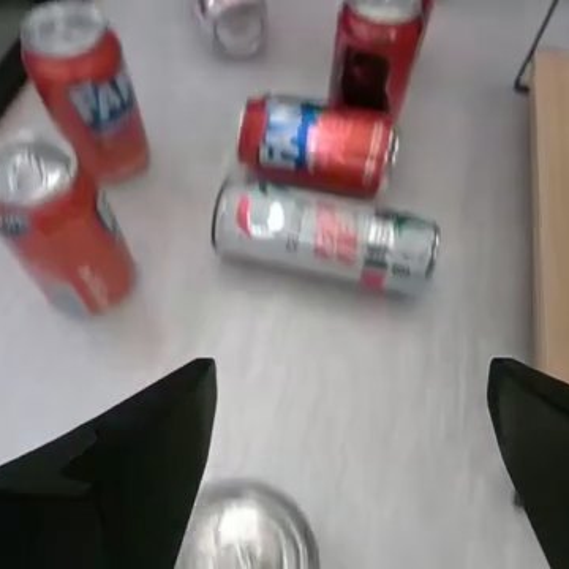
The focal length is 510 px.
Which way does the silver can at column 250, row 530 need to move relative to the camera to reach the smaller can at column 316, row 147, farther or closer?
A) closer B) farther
B
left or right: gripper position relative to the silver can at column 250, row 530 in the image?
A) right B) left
A
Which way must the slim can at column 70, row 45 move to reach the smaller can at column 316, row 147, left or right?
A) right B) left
A
